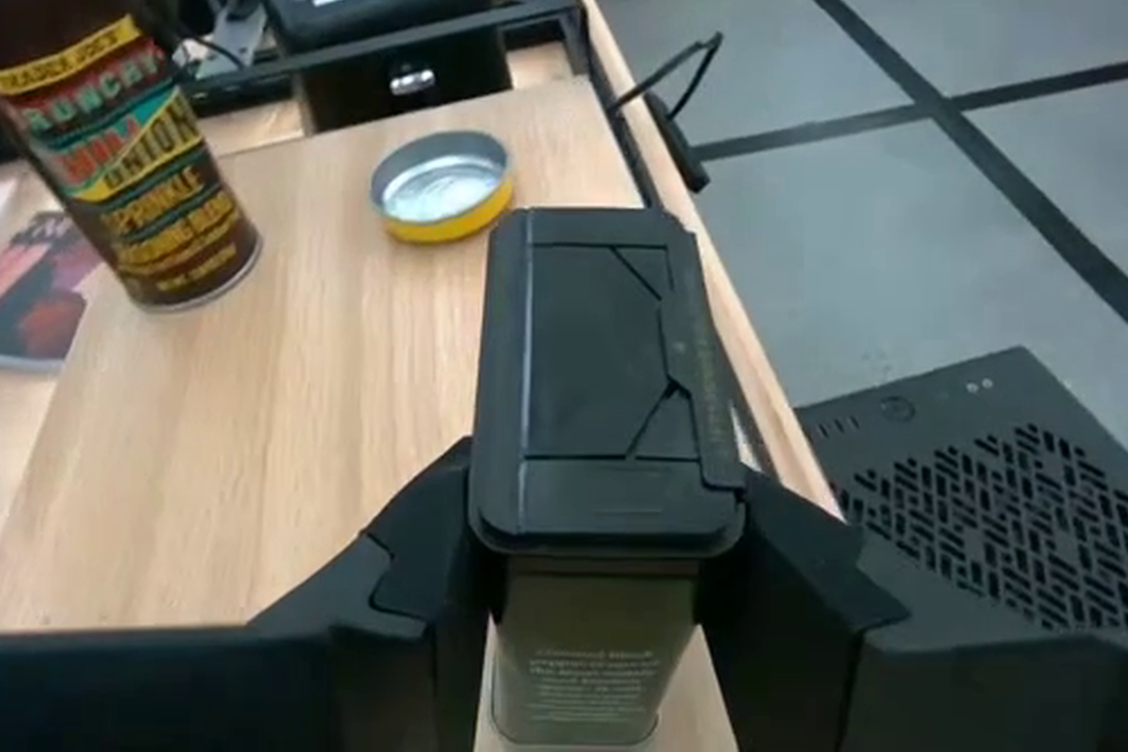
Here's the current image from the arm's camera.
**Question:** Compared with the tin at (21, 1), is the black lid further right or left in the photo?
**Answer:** right

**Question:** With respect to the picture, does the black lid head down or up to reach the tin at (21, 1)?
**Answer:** up

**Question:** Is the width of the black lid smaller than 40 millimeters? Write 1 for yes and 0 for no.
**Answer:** 1

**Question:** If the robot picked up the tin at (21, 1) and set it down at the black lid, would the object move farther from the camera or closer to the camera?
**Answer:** closer

